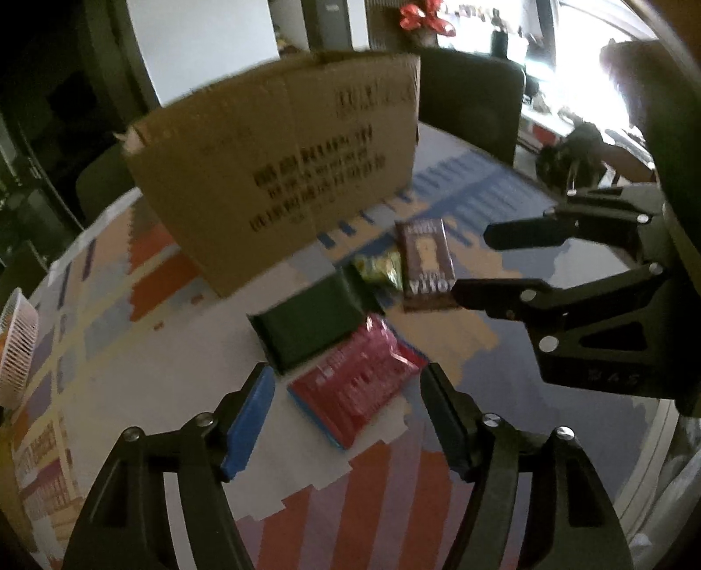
(1) If someone said the brown Costa biscuit bar is to the right of the dark green packet @ [307, 323] in this photo, would they be wrong?
[a] yes
[b] no
Solution: [b] no
(2) To wedge a folded napkin into the gap between the dark green packet @ [307, 323] and the brown Costa biscuit bar, which side of the brown Costa biscuit bar should it go against, from the camera's view: left or right?
[a] left
[b] right
Solution: [a] left
